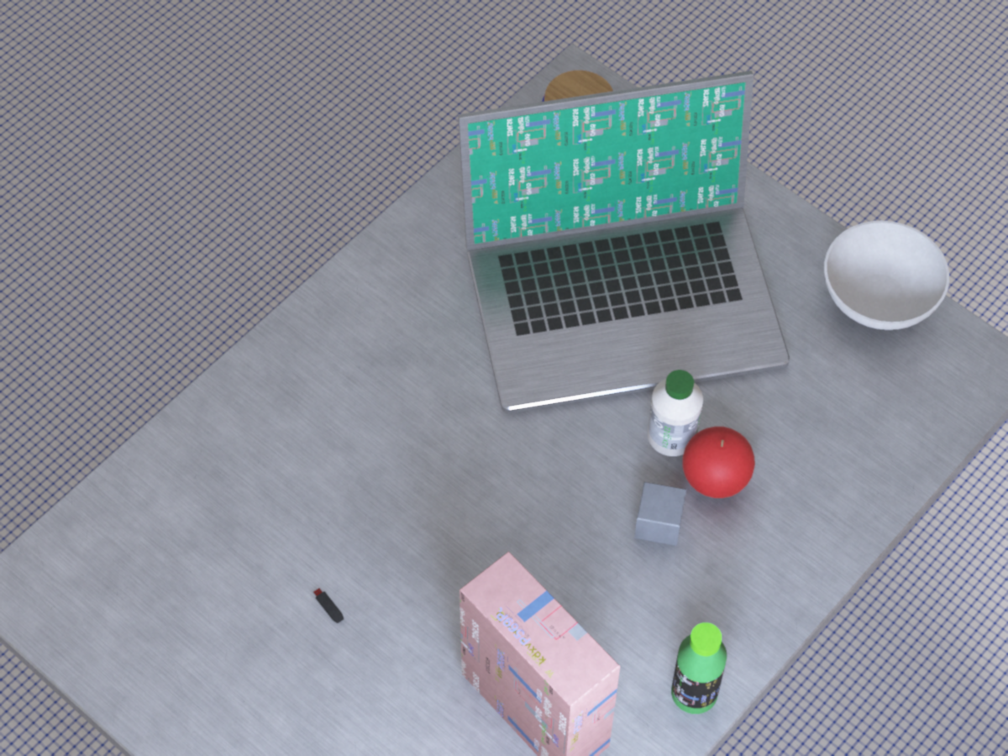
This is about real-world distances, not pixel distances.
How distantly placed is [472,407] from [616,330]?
0.617ft

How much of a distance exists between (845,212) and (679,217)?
1234 mm

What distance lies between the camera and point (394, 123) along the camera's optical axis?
3.734 m

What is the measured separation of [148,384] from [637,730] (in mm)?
1524

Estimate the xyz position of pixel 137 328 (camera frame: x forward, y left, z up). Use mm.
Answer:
(3508, 609, 82)

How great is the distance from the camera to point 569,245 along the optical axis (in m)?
2.448

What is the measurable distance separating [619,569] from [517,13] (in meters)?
1.841

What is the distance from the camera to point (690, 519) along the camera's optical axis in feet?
7.477

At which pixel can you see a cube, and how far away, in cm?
[660,513], 223.1 cm

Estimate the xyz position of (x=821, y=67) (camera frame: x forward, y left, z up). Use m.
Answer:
(3.806, -0.571, 0.559)

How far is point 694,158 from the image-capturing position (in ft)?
7.891

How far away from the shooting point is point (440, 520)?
7.469ft

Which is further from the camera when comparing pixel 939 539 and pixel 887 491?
pixel 939 539

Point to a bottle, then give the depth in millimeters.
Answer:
(699,669), 2076 millimeters

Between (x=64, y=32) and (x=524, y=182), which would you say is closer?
(x=524, y=182)

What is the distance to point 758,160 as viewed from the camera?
3.696m

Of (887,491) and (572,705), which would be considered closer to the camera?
(572,705)

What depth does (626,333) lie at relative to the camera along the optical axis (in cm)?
238.8

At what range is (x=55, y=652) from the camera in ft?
7.198
